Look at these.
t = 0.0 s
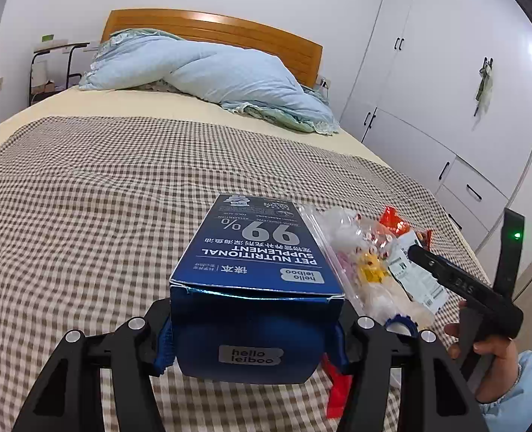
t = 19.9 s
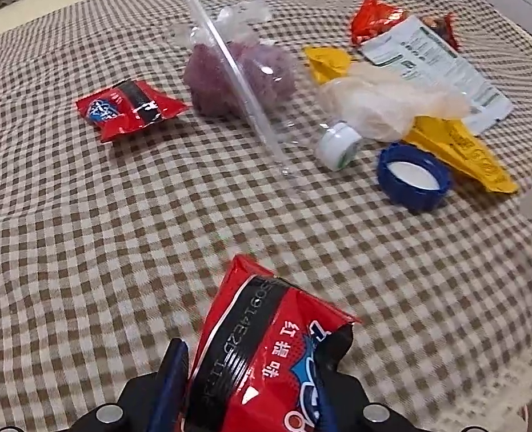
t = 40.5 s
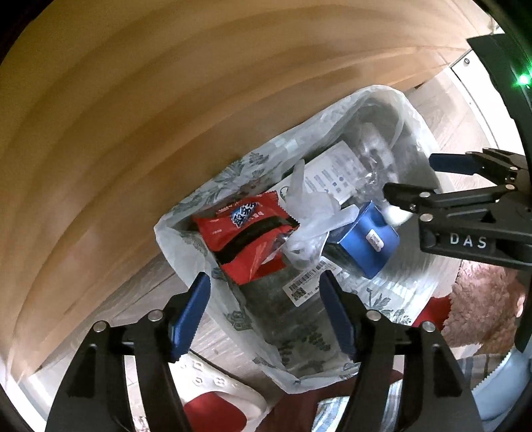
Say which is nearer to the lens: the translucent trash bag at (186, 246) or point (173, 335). point (173, 335)
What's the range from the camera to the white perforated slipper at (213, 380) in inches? 11.8 in
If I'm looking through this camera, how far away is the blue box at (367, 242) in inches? 7.3 in
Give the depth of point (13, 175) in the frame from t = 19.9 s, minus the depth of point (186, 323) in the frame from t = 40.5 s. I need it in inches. 6.2 in
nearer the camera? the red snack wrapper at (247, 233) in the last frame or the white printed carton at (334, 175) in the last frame the red snack wrapper
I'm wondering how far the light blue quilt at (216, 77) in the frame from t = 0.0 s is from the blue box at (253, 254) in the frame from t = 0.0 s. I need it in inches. 43.7 in
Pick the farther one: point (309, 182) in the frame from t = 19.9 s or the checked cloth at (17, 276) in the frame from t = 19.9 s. point (309, 182) in the frame from t = 19.9 s
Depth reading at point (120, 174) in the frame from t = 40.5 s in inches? 2.5 in
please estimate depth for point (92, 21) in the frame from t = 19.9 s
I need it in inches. 18.2 in
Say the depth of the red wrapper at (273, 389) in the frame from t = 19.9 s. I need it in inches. 3.5 in
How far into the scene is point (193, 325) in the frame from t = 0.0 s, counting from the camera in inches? 3.3 in
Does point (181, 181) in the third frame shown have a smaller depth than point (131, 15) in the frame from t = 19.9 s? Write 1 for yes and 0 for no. 1
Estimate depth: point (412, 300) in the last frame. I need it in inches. 6.0 in
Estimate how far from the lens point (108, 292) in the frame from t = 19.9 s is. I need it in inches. 6.6 in
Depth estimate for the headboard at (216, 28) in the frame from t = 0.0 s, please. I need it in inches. 50.9 in
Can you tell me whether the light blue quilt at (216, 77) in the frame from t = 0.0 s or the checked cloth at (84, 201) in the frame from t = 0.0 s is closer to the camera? the checked cloth
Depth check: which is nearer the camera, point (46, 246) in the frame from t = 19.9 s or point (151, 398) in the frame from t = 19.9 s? point (151, 398) in the frame from t = 19.9 s
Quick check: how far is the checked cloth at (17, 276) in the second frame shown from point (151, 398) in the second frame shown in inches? 5.9 in
